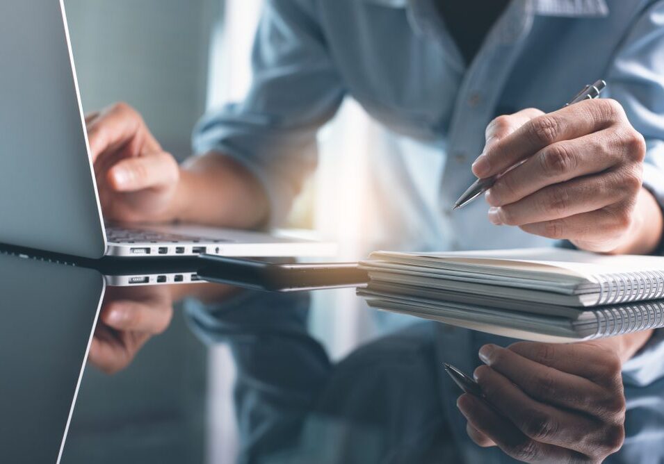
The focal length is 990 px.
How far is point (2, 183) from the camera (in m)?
0.68
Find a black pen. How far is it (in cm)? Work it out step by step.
Location: (491, 180)
Edge pixels: (452, 208), (602, 80)
Size in the image = √((602 - 452)² + (208 - 80)²) = 197 px
Real size ≈ 12.5 cm
Distance from the camera = focal length · real size / size in the image = 990 · 12.5 / 197 = 62.8 cm
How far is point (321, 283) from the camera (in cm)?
69.6
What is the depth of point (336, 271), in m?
0.70
